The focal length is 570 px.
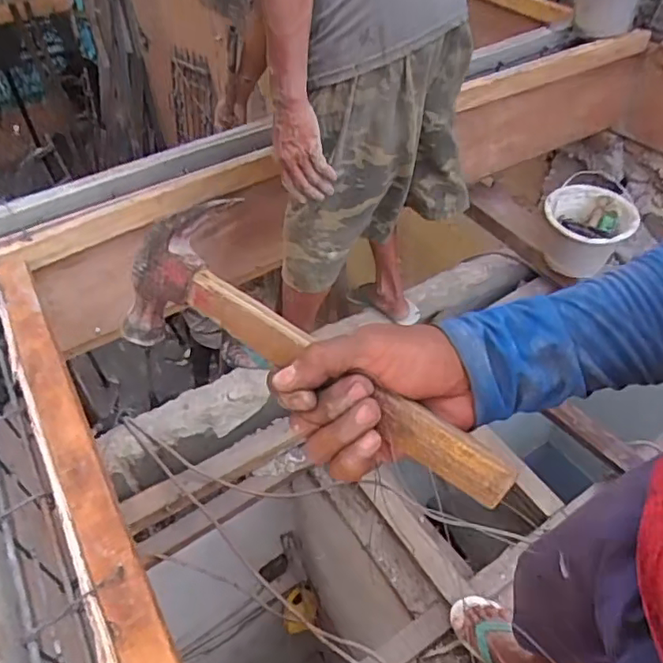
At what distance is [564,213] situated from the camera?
1.610 meters

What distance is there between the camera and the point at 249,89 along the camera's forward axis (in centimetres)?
148.4

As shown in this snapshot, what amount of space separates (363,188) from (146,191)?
1.644 ft

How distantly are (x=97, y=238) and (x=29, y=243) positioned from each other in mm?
128

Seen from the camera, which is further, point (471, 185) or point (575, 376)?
point (471, 185)

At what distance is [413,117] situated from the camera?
37.73 inches

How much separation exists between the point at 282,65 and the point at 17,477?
2.642ft

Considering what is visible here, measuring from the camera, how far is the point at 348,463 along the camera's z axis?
32.2 cm

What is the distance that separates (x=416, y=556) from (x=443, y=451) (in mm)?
1095

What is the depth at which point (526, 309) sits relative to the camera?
359mm

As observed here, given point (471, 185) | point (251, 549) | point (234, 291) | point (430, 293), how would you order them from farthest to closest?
1. point (251, 549)
2. point (471, 185)
3. point (430, 293)
4. point (234, 291)

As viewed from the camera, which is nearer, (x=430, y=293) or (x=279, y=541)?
(x=430, y=293)

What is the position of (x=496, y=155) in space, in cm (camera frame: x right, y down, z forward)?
(50.9, -54.6, 177.2)

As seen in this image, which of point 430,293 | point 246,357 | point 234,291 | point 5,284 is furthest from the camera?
point 430,293

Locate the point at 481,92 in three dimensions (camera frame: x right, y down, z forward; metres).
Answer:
(0.414, -0.658, 1.578)

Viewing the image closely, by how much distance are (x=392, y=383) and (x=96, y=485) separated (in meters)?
0.589

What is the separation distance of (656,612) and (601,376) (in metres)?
0.256

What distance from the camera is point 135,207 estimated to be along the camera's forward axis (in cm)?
121.9

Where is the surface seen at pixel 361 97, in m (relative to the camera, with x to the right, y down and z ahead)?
(0.047, -0.370, 0.906)

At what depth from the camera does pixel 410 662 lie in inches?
46.68

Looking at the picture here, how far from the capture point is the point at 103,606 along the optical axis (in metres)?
0.653

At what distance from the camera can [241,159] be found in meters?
1.331

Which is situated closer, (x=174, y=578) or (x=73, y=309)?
(x=73, y=309)
